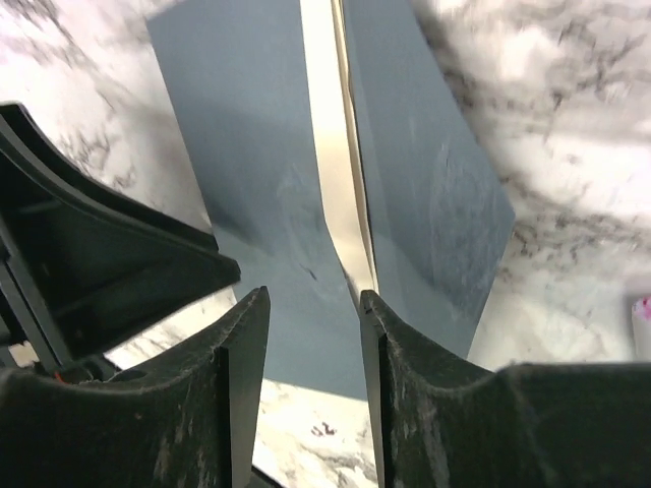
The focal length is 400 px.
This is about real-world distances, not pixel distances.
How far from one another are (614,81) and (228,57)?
0.156 metres

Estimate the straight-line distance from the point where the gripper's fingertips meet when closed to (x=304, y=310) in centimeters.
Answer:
7.7

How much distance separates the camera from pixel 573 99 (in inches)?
5.04

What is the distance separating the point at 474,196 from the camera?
0.152 meters

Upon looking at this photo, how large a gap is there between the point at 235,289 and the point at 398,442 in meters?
0.188

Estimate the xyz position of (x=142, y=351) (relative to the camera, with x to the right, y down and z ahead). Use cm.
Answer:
(-16.2, 9.1, 34.5)

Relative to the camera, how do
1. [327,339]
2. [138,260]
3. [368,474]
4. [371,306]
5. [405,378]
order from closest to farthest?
[405,378]
[371,306]
[138,260]
[327,339]
[368,474]

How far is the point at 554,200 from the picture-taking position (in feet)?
0.466

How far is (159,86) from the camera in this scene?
0.217 metres

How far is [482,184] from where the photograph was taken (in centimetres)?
14.9

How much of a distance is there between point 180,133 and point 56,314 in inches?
4.56

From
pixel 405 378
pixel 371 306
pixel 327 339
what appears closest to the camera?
pixel 405 378

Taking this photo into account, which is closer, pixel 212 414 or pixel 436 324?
pixel 212 414

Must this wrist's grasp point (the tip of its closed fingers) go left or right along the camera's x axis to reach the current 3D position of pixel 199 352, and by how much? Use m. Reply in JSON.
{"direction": "left", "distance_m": 0.023}

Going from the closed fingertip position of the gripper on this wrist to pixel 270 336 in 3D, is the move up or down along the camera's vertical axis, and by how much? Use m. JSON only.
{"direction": "down", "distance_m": 0.036}

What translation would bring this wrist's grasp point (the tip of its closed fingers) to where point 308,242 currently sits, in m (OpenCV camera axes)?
(-0.004, -0.022, 0.053)

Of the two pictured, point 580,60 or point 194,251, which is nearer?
point 580,60

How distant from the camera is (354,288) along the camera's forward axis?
0.652 ft

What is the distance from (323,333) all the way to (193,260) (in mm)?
83

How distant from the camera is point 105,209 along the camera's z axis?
6.27 inches

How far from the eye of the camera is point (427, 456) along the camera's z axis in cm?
5.9

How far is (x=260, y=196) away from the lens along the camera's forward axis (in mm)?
207

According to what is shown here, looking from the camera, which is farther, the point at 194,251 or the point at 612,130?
the point at 194,251

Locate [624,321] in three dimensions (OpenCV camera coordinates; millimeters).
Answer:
(109, 28, 145)

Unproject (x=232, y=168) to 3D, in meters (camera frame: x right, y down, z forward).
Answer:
(-0.051, -0.042, 0.211)

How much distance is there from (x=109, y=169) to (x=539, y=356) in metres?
0.277

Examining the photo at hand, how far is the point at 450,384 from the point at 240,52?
17.4 cm
